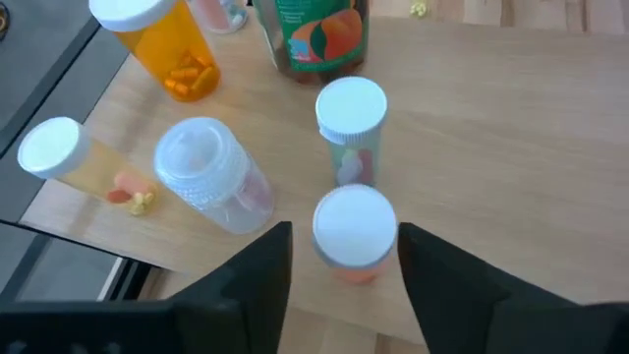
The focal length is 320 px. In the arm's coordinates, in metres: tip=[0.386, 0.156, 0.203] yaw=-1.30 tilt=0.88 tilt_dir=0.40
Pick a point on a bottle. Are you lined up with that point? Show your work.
Bottle: at (355, 234)
Where the gripper would land, going straight down: (346, 235)
Offset right in the picture: about 0.003 m
Offset up in the picture: about -0.004 m
Picture right, in the arm's axes = (cos(yaw), sin(yaw)) = (cos(-1.30), sin(-1.30)) = (0.267, -0.964)
Picture up, in the arm's axes = (-sin(yaw), cos(yaw)) = (0.964, 0.267)
Move = offset right * picture right + offset up * picture up = 0.003 * (0.267, -0.964) + (-0.004) * (0.964, 0.267) = (-0.003, -0.004) m
Goal = tip + move = (0.386, 0.156) + (-0.003, -0.004) = (0.383, 0.152) m
Length of the move = sqrt((-0.003)^2 + (-0.004)^2) = 0.005 m
Lined up (within 0.02 m)? 0.005 < 0.02, so yes
